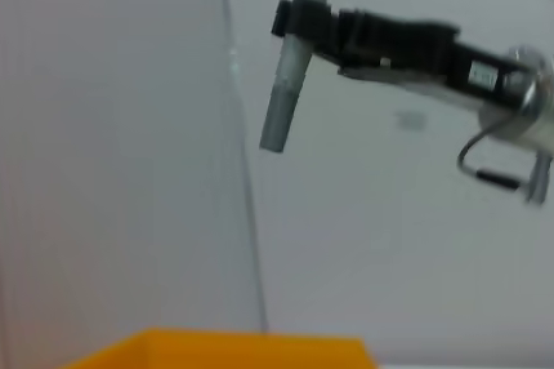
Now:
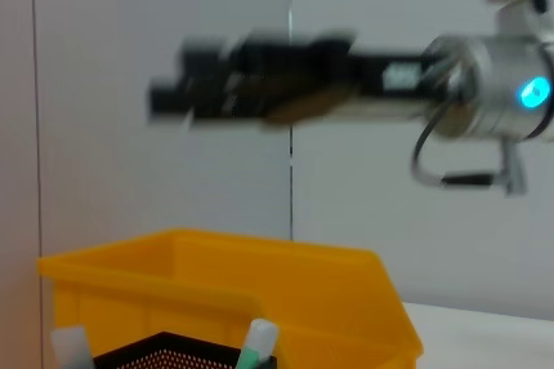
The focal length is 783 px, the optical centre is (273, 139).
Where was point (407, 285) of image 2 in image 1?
[385, 347]
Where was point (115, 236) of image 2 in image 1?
[85, 346]
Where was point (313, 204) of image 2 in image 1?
[281, 274]
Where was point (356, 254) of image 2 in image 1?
[340, 344]
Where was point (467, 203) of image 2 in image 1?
[434, 258]
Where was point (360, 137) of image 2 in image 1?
[321, 201]
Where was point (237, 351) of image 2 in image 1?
out of view
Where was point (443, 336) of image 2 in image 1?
out of view
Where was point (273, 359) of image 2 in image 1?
out of view
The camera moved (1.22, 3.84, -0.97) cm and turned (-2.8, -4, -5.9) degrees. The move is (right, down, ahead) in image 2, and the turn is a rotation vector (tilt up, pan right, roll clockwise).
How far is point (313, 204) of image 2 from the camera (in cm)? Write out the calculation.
In image 1: (281, 274)
Lens distortion: small
Without the rotation = (281, 274) rotated by (2.8, 4, 5.9) degrees = (324, 238)
Parallax in y = 238 - 204 = 34 px
Pixels from centre = 238 - 139 = 99 px
Depth = (focal length × move down - pixels from centre × move ahead) / parallax = (783 × 3.84 - 99 × (-0.97)) / 34 = (3006.72 - (-96.03)) / 34 = 3102.75 / 34 = 91.3 cm
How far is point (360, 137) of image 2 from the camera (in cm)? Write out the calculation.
In image 1: (321, 201)
Lens distortion: small
Without the rotation = (321, 201) rotated by (2.8, 4, 5.9) degrees = (371, 170)
Parallax in y = 170 - 137 = 33 px
Pixels from centre = 170 - 139 = 31 px
Depth = (focal length × move down - pixels from centre × move ahead) / parallax = (783 × 3.84 - 31 × (-0.97)) / 33 = (3006.72 - (-30.07)) / 33 = 3036.79 / 33 = 92.0 cm
